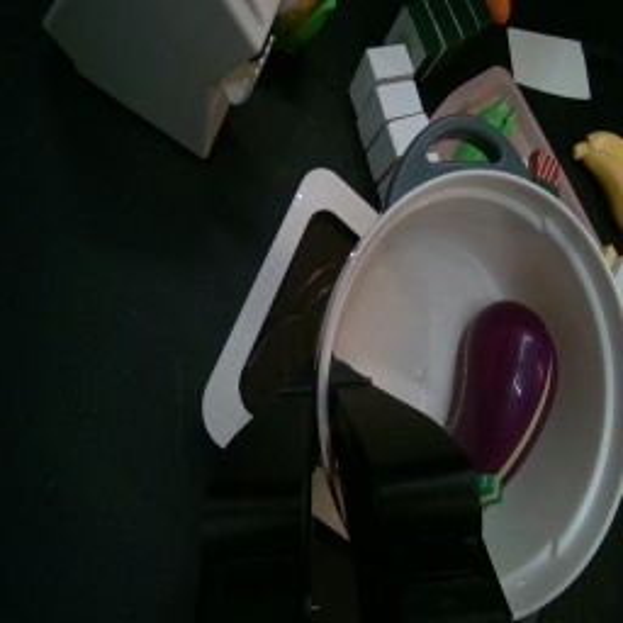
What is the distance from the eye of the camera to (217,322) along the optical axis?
0.222m

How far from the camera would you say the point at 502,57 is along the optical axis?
1.046 ft

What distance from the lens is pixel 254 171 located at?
0.240m

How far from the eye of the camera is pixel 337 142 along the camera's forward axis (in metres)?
0.261

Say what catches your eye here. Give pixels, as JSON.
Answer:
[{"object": "stove", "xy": [273, 305]}, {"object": "pot", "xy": [414, 302]}]

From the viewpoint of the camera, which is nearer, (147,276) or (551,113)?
(147,276)

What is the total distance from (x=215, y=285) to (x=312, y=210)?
0.066m

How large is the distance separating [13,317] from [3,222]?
0.038m

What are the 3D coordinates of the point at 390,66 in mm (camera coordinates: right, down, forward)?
(49, -118, 241)

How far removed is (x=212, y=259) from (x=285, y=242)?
4.5cm

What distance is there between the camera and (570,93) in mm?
339

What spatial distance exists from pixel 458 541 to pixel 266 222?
7.55 inches

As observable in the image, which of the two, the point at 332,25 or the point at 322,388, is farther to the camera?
the point at 332,25

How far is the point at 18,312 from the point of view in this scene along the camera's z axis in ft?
0.624

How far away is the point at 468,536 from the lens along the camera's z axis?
0.071 m

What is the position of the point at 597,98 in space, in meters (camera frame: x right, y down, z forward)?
(0.264, -0.151, 0.351)

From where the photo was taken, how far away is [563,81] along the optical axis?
0.339m

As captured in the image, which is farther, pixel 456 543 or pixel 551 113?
pixel 551 113
